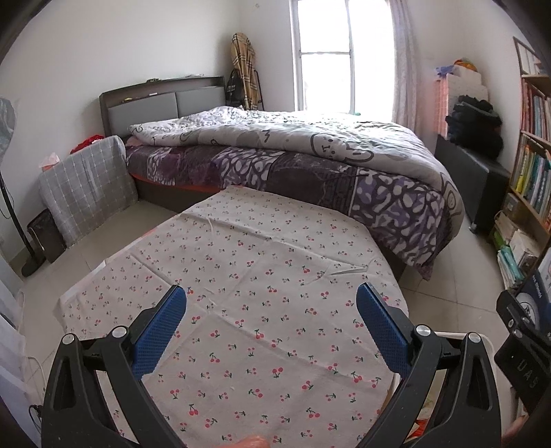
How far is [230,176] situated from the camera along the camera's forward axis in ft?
2.379

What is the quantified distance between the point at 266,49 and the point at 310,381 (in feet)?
10.335

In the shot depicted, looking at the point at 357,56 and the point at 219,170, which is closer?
the point at 219,170

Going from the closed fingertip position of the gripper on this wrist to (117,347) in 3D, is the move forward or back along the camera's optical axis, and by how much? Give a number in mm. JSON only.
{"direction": "back", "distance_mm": 78}

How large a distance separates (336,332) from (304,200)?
403 millimetres

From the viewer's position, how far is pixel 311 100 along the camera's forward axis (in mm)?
2330

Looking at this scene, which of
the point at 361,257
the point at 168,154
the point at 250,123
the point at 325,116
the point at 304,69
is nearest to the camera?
the point at 361,257

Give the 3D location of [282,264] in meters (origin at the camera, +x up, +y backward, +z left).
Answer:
(-0.067, -0.399, -0.021)

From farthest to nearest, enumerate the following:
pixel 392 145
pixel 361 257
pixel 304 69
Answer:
pixel 304 69 → pixel 392 145 → pixel 361 257

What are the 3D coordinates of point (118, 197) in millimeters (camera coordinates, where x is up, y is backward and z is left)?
(208, -1165, 1044)

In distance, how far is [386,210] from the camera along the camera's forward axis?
49.1 cm

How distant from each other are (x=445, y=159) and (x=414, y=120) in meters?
0.592

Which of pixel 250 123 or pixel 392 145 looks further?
pixel 250 123

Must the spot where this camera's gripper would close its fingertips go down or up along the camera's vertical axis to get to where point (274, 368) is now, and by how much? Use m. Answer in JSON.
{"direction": "down", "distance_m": 0.152}

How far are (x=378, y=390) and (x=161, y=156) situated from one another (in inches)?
47.35

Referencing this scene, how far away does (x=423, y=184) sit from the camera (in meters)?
0.475

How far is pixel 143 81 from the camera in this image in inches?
53.22

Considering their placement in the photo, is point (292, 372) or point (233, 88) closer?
point (292, 372)

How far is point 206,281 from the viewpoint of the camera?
374 millimetres

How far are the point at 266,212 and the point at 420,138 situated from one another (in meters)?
2.285

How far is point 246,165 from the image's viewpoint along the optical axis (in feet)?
2.276

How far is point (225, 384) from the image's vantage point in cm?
21.9

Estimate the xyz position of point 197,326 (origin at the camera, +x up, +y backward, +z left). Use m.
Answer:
(-0.154, -0.295, 0.117)

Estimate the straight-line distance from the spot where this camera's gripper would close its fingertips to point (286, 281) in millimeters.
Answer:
243

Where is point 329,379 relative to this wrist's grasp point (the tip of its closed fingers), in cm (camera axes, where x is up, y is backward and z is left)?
(-16.1, -8.6, -7.5)

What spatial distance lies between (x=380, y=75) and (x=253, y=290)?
2.582 metres

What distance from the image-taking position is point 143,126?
4.096 feet
